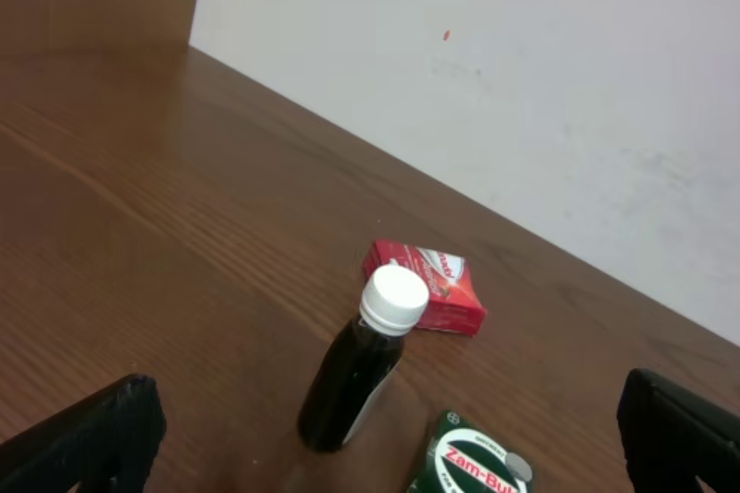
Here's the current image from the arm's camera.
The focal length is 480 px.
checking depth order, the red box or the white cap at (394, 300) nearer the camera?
The white cap.
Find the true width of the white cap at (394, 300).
2.9 centimetres.
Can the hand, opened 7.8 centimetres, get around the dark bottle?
Yes.
